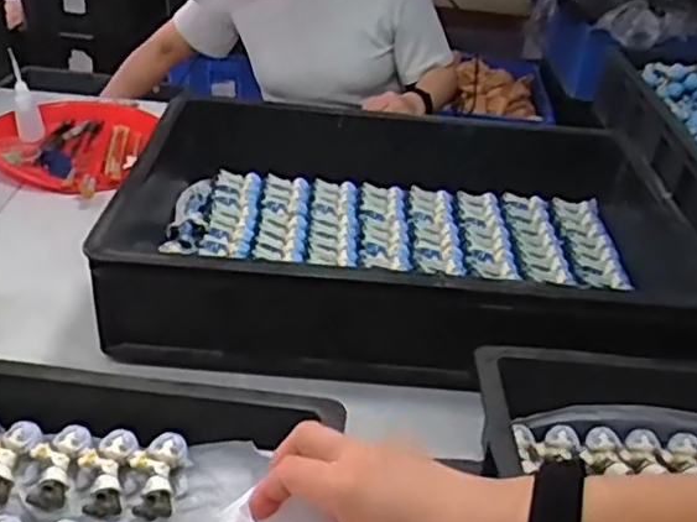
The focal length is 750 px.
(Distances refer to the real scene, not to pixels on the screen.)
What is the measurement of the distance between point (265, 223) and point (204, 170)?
0.13 meters

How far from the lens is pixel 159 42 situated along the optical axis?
1402 millimetres

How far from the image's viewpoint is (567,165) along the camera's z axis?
91.4 centimetres

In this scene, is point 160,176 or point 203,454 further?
point 160,176

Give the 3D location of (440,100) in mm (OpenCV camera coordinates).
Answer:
(157, -273, 1304)

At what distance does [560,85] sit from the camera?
186.9cm

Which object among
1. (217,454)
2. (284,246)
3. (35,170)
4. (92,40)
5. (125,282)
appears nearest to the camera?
(217,454)

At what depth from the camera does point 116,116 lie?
3.708 ft

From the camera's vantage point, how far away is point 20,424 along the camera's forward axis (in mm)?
547

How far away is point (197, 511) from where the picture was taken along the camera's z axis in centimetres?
53.4

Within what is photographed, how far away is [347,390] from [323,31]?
71.0 centimetres

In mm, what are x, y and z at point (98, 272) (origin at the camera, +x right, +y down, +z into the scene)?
(-219, 11, 655)

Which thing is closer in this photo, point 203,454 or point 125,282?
point 203,454

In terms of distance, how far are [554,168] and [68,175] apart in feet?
2.00

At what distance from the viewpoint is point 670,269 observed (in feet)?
2.51

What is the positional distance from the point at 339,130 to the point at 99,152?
1.100ft

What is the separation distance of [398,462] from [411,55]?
100.7 centimetres

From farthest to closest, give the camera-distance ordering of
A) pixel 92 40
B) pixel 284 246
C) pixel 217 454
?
pixel 92 40 > pixel 284 246 > pixel 217 454

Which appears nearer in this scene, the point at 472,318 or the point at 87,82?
the point at 472,318

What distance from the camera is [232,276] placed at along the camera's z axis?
0.67 m

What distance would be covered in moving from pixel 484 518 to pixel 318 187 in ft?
2.21

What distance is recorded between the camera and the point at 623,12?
158.0 cm

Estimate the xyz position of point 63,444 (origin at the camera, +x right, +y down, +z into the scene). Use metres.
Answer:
(-0.207, 0.134, 0.538)
